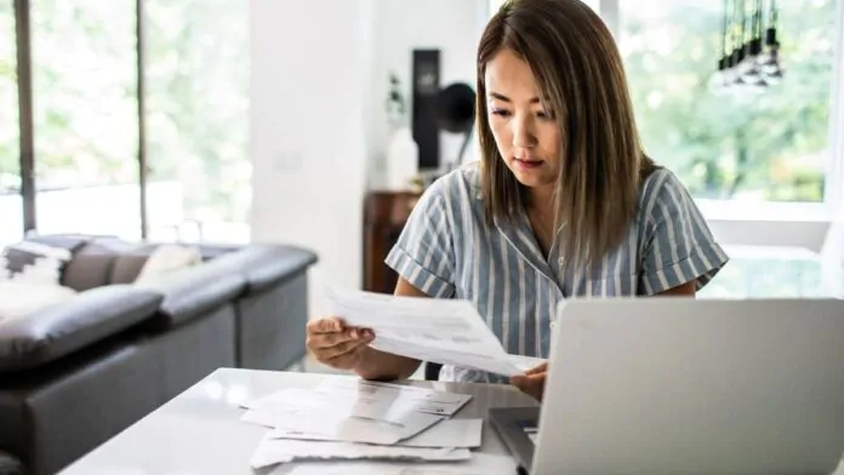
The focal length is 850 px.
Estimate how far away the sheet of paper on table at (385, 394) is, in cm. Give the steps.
Edge pixels: (319, 383), (463, 407)
Real size ~ 19.0 cm
Apparent size = sqrt((463 - 319)**2 + (407 - 383)**2) = 146 px
Distance from the camera = focal length * real size / apparent size = 850 * 19.0 / 146 = 110.6 cm
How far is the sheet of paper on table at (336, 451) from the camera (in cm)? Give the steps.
Edge pixels: (250, 457), (470, 450)
Real size ~ 23.3 cm
Apparent size = sqrt((470 - 250)**2 + (457 - 450)**2) = 220 px
Distance from the camera = focal length * real size / apparent size = 850 * 23.3 / 220 = 90.0 cm
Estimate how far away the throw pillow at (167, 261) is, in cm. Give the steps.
Edge pixels: (133, 281), (202, 257)
Real size ~ 26.6 cm
Apparent size = sqrt((202 - 133)**2 + (281 - 257)**2) = 73 px
Distance from the camera = focal length * real size / apparent size = 850 * 26.6 / 73 = 309.7 cm
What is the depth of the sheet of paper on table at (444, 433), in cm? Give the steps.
Edge pixels: (396, 444), (481, 444)
Real size ~ 9.7 cm
Apparent size = 481 - 396 = 85 px
Distance from the camera = focal length * real size / apparent size = 850 * 9.7 / 85 = 97.0 cm
